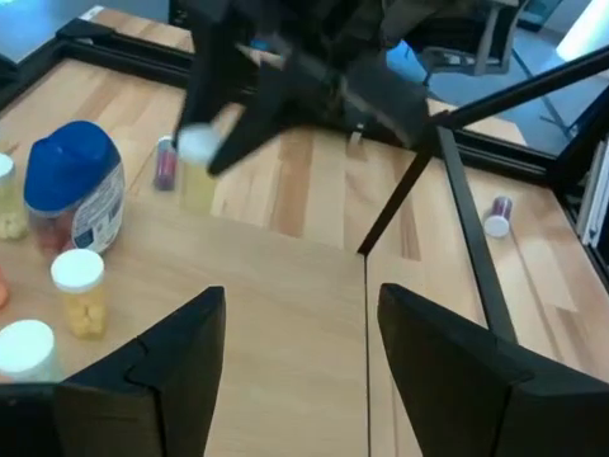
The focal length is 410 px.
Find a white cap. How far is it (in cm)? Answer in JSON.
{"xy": [78, 265], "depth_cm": 22.2}
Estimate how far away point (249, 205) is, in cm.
44.0
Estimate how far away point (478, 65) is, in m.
2.00
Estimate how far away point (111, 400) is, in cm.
4.6
